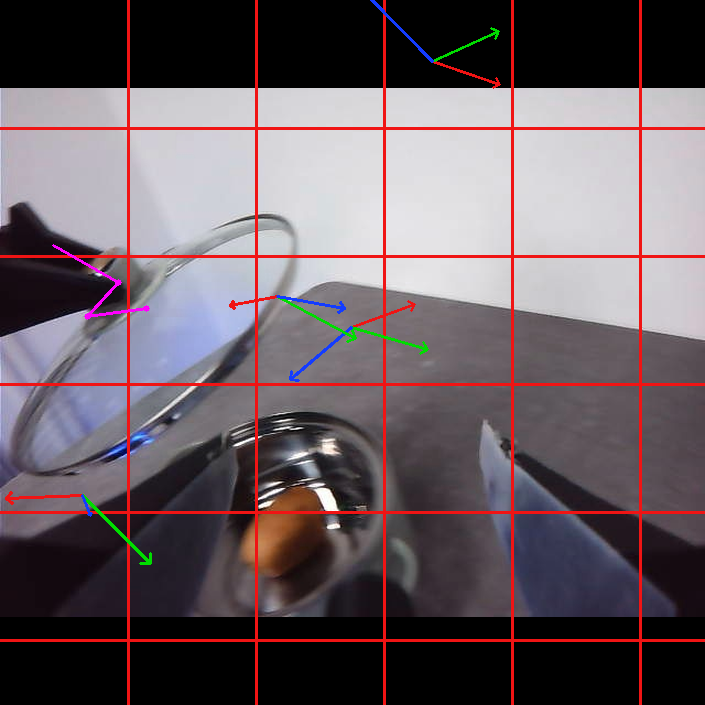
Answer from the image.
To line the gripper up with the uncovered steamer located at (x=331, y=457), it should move 3.0 cm left and 21.9 cm down.
